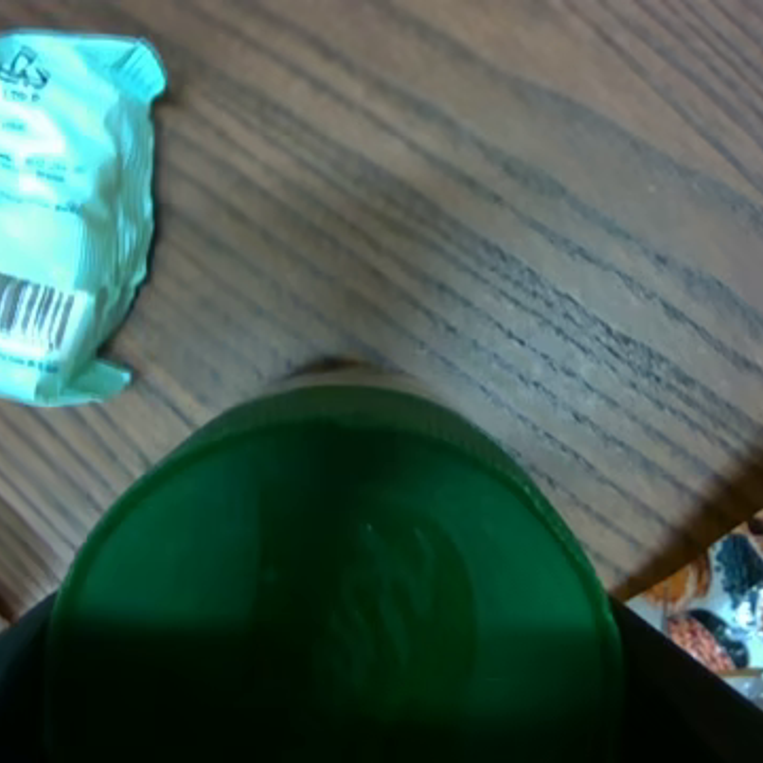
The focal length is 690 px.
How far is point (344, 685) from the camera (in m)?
0.07
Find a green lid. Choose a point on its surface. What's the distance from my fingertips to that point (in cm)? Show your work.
Where the fingertips would meet: at (350, 630), depth ~ 9.5 cm
Green lid: at (331, 602), depth ~ 7.0 cm
Forward = object depth - fingertip depth = 7.0 - 9.5 = -2.5 cm
Right of the fingertips ~ -0.2 cm
Down from the fingertips ~ -1.2 cm
Straight-line distance = sqrt(forward**2 + right**2 + down**2) = sqrt((-2.5)**2 + (-0.2)**2 + (-1.2)**2) = 2.8 cm
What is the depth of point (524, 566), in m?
0.07
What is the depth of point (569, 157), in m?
0.15
